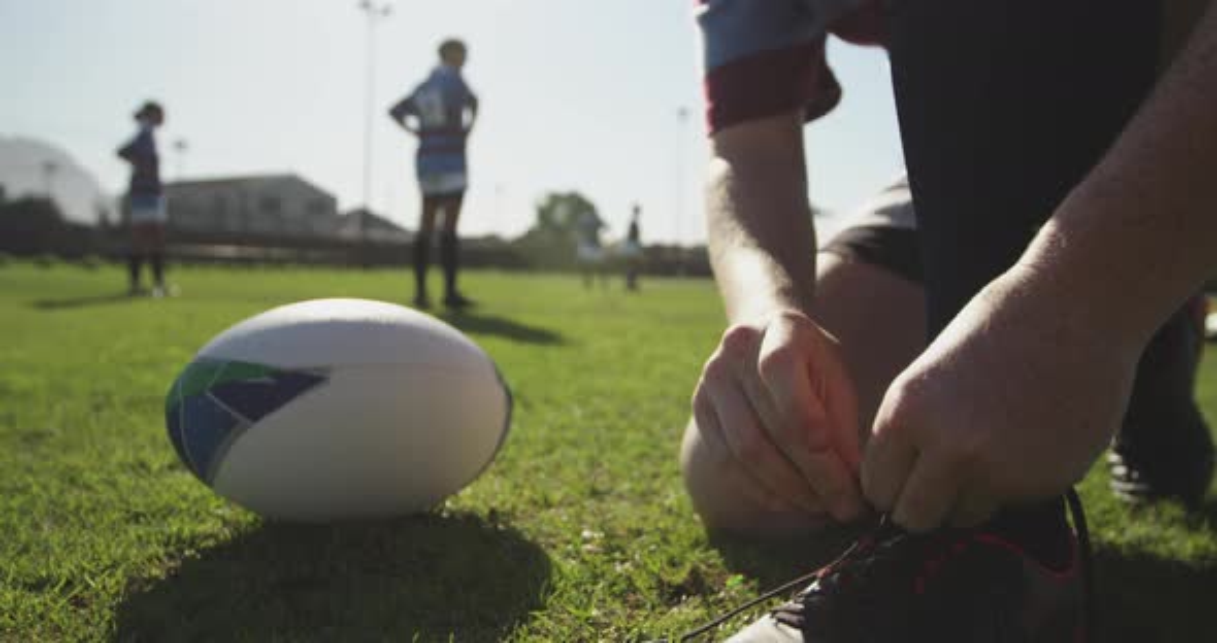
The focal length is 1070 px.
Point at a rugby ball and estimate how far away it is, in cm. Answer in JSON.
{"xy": [339, 411], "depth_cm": 82.7}
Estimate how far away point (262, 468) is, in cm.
81.9
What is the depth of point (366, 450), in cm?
83.1
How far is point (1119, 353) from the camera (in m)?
0.46
